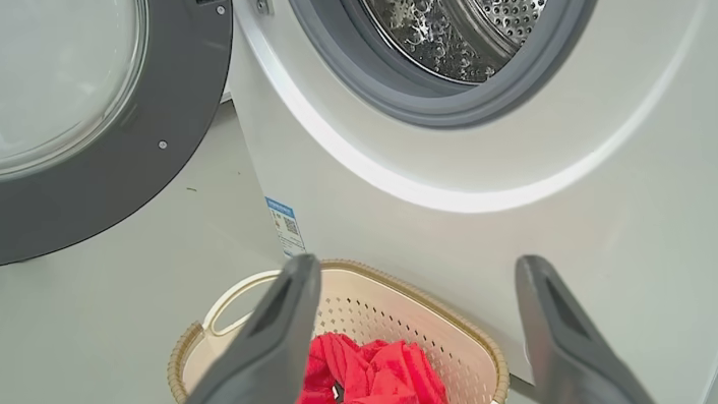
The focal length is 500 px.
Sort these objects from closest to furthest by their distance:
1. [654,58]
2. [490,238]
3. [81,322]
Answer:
[654,58]
[490,238]
[81,322]

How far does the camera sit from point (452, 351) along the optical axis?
479 mm

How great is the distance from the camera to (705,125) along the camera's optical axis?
304 mm

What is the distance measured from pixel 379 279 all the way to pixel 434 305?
0.222 ft

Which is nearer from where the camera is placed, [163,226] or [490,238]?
[490,238]

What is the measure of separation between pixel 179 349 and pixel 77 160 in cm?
19.2

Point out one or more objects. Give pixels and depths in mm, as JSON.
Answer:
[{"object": "washing machine", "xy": [611, 112], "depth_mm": 357}]

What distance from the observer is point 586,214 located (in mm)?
388

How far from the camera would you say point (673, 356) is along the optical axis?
39.2 cm

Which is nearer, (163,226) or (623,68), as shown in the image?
(623,68)

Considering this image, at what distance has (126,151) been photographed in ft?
1.64

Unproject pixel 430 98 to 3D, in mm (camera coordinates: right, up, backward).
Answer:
(65, 93, -467)

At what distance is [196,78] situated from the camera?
1.751ft

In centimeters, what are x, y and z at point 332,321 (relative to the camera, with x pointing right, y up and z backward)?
(-3.1, -13.9, -58.2)

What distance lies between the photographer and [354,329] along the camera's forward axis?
56.8 centimetres

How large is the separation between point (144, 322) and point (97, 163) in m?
0.41

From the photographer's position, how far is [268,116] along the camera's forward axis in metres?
0.62

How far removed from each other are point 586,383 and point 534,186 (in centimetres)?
37.0
